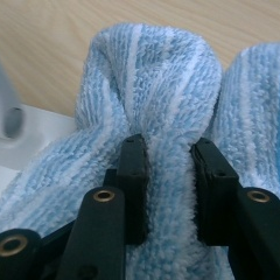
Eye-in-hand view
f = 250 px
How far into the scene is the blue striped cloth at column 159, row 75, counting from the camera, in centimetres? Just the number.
9.9
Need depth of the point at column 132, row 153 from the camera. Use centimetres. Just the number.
8.5
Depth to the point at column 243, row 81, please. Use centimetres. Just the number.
10.1
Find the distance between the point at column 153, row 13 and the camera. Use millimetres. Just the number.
232
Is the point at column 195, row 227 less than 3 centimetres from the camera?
no
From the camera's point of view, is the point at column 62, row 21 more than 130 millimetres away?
yes
